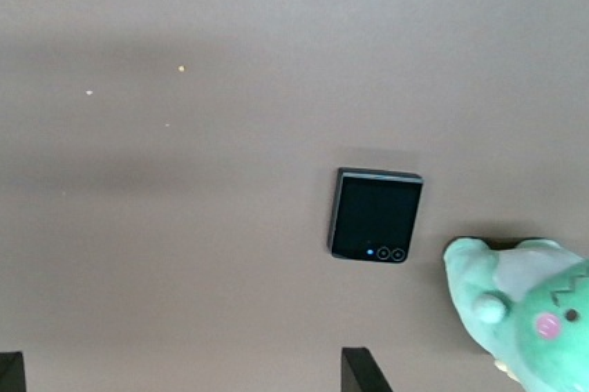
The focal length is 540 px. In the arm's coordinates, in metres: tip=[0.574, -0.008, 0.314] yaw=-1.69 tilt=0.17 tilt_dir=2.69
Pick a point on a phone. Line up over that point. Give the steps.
Phone: pixel (376, 216)
Where the gripper would land: (222, 135)
Gap right in the picture ~ 0.136 m
Gap up in the picture ~ -0.071 m
Picture right, in the arm's axes = (cos(yaw), sin(yaw)) = (cos(-1.69), sin(-1.69)) = (-0.119, -0.993)
Picture up, in the arm's axes = (-sin(yaw), cos(yaw)) = (0.993, -0.119)
Move = gap right * picture right + gap up * picture up = 0.136 * (-0.119, -0.993) + (-0.071) * (0.993, -0.119) = (-0.087, -0.127) m
Target = tip + move = (0.574, -0.008) + (-0.087, -0.127) = (0.487, -0.135) m
Distance to move = sqrt((-0.087)**2 + (-0.127)**2) = 0.154 m
Already lined up (within 0.02 m)? 0.154 >= 0.02, so no
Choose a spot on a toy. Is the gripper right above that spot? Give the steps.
Toy: pixel (568, 336)
Where the gripper would land: (222, 135)
Gap right in the picture ~ 0.228 m
Gap up in the picture ~ -0.100 m
Picture right, in the arm's axes = (cos(yaw), sin(yaw)) = (cos(-1.69), sin(-1.69)) = (-0.119, -0.993)
Picture up, in the arm's axes = (-sin(yaw), cos(yaw)) = (0.993, -0.119)
Move = gap right * picture right + gap up * picture up = 0.228 * (-0.119, -0.993) + (-0.100) * (0.993, -0.119) = (-0.126, -0.215) m
Target = tip + move = (0.574, -0.008) + (-0.126, -0.215) = (0.448, -0.223) m
Distance to move = sqrt((-0.126)**2 + (-0.215)**2) = 0.249 m
Lined up (within 0.02 m)? 0.249 >= 0.02, so no
